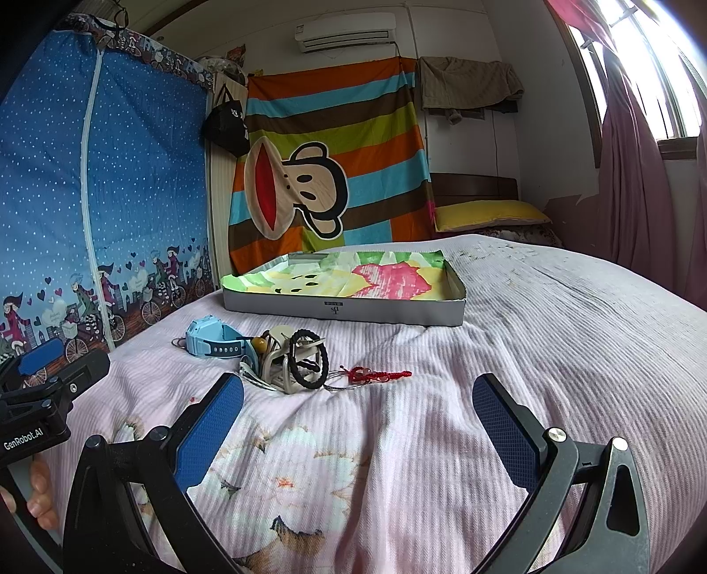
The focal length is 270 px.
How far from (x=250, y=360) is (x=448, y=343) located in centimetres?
20.6

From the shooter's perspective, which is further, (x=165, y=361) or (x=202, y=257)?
(x=202, y=257)

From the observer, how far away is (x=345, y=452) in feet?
0.495

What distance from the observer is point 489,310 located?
1.109 feet

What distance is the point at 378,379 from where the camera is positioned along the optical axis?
0.802 ft

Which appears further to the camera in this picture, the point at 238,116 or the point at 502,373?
the point at 238,116

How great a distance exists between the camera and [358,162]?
64.67 inches

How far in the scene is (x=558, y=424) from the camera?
14.1cm

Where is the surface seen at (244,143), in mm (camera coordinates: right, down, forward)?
(-650, -902, 1308)

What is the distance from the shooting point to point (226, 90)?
3.821 feet

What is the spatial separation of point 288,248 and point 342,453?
1.408 meters

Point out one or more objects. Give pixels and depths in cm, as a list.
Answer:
- shallow grey box (345, 311): 34.2 cm
- ribbed pink bedspread (530, 336): 24.8 cm

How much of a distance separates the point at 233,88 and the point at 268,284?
1666 mm

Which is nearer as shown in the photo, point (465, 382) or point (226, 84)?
point (465, 382)

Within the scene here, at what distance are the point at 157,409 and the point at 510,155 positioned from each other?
2.223 metres

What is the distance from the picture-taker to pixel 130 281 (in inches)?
28.31

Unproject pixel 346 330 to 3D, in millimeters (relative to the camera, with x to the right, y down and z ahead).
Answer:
(-11, 39, 331)

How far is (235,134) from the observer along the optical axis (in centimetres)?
117.4
